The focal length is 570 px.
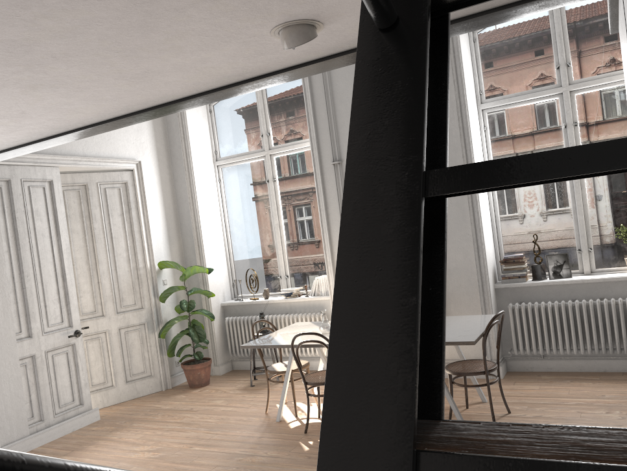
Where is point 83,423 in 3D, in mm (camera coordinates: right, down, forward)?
(-2466, 2018, 6110)

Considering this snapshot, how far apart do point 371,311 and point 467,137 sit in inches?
228

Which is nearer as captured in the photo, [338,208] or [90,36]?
[90,36]

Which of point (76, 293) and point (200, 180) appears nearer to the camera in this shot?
point (76, 293)

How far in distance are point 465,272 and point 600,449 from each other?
586cm

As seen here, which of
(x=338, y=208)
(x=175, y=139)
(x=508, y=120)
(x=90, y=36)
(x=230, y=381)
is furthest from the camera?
(x=175, y=139)

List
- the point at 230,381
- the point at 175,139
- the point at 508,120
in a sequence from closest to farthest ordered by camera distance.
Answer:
the point at 508,120 → the point at 230,381 → the point at 175,139

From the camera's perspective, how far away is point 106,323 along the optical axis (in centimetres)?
686

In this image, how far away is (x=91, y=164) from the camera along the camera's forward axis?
6618mm

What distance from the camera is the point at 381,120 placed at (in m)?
0.57

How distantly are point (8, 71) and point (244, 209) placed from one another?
597cm

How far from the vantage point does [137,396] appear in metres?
7.03

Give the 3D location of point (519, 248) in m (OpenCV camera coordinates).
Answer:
(2.25, 0.15, 6.30)

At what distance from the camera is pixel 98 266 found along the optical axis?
6.86m

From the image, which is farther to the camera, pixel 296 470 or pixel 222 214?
pixel 222 214

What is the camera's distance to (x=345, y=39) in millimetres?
2109

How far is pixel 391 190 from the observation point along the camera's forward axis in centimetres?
53

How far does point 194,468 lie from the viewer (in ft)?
15.1

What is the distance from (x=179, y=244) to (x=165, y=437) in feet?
9.81

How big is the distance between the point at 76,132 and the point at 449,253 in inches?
165

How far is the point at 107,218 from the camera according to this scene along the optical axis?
6.98 meters

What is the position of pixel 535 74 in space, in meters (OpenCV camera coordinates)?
(2.34, -1.70, 6.10)

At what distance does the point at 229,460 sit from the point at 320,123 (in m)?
3.85
